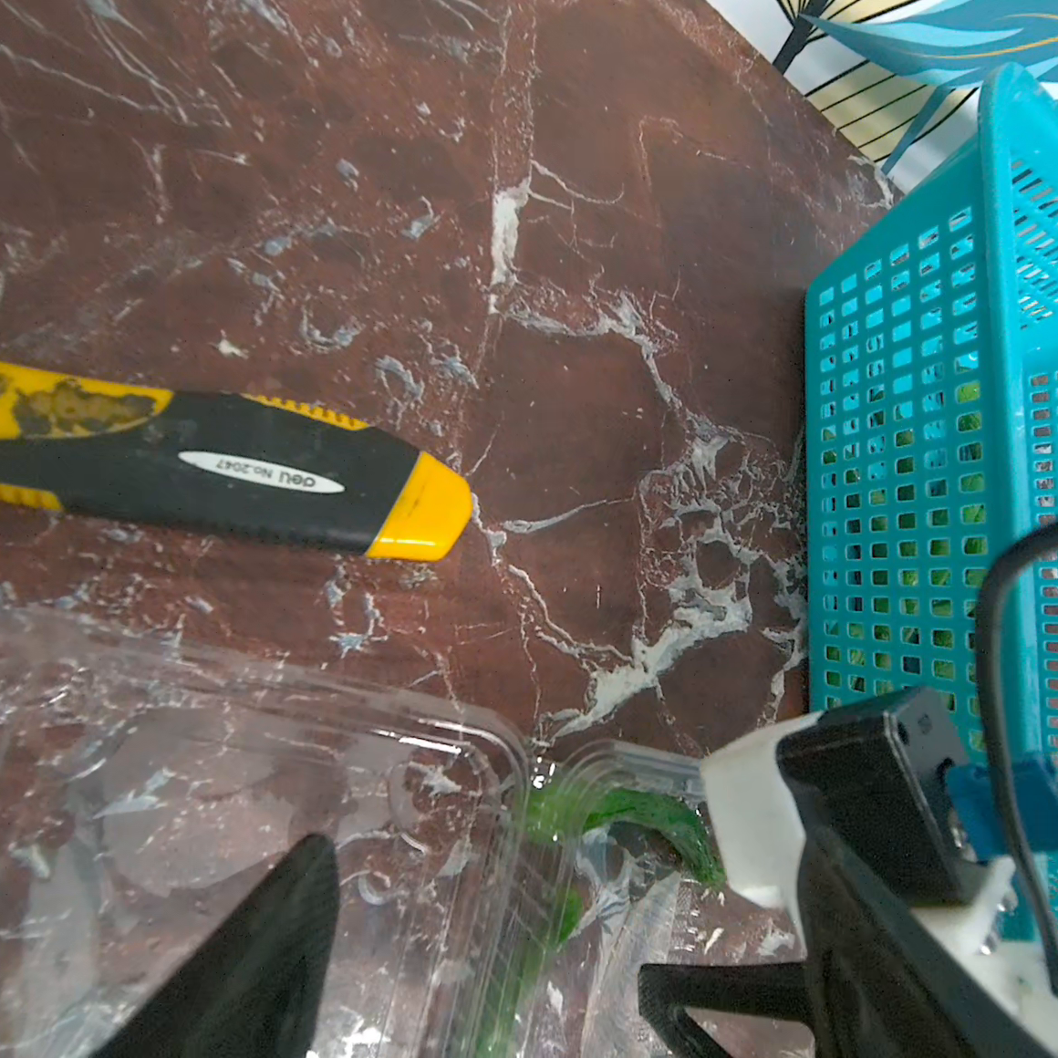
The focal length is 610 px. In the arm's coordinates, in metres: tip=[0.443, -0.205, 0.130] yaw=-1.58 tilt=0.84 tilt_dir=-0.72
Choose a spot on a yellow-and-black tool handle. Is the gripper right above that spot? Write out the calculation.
Yellow-and-black tool handle: pixel (259, 467)
Where the gripper would land: (352, 731)
Gap right in the image ≈ -0.033 m
Gap up in the image ≈ 0.068 m
Image right, in the arm's axes = (cos(yaw), sin(yaw)) = (cos(-1.58), sin(-1.58)) = (-0.009, -1.000)
Image up, in the arm's axes = (-sin(yaw), cos(yaw)) = (1.000, -0.009)
Move = gap right × image right + gap up × image up = -0.033 × (-0.009, -1.000) + 0.068 × (1.000, -0.009) = (0.068, 0.032) m
Target = tip + move = (0.443, -0.205) + (0.068, 0.032) = (0.511, -0.173) m
Distance to move = √(0.068² + 0.032²) = 0.075 m
Lined up (within 0.02 m)? 0.075 ≥ 0.02, so no
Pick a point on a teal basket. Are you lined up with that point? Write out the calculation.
Teal basket: pixel (1007, 330)
Where the gripper would land: (352, 731)
Gap right in the image ≈ 0.184 m
Gap up in the image ≈ 0.123 m
Image right, in the arm's axes = (cos(yaw), sin(yaw)) = (cos(-1.58), sin(-1.58)) = (-0.009, -1.000)
Image up, in the arm's axes = (-sin(yaw), cos(yaw)) = (1.000, -0.009)
Move = gap right × image right + gap up × image up = 0.184 × (-0.009, -1.000) + 0.123 × (1.000, -0.009) = (0.121, -0.185) m
Target = tip + move = (0.443, -0.205) + (0.121, -0.185) = (0.564, -0.390) m
Distance to move = √(0.121² + (-0.185)²) = 0.221 m
Lined up (within 0.02 m)? 0.221 ≥ 0.02, so no
